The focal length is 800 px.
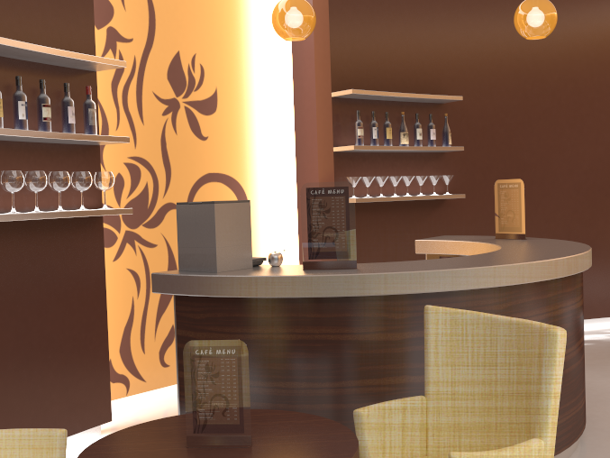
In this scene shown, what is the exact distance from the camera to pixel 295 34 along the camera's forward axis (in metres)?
5.28

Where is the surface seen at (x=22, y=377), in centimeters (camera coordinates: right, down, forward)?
(-153, 80, 441)

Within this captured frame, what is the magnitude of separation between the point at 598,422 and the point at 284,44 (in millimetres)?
4189

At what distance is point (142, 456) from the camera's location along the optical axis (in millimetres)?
2468

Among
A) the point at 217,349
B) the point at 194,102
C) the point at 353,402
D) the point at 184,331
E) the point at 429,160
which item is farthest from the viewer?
the point at 429,160

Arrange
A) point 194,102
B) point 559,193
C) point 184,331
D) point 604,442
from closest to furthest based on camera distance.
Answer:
1. point 184,331
2. point 604,442
3. point 194,102
4. point 559,193

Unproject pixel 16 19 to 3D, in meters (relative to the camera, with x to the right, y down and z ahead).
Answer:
(-1.56, -1.14, 4.40)

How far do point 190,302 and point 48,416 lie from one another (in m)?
1.34

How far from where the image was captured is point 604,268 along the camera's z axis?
26.2 feet

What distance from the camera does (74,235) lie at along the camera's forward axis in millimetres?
4753

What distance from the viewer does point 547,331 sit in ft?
8.07

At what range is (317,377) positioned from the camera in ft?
11.9

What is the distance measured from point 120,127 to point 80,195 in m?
1.27

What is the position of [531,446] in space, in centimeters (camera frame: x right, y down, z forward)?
(69, 67, 242)

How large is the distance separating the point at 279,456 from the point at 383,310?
1.31 m

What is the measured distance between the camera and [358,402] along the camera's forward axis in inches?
142

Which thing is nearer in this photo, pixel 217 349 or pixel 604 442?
pixel 217 349

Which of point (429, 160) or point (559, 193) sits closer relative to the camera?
point (429, 160)

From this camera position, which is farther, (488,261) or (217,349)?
(488,261)

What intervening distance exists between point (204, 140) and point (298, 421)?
4.08 meters

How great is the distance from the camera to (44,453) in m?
2.80

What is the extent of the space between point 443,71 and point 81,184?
384 centimetres

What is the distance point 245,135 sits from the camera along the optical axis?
270 inches
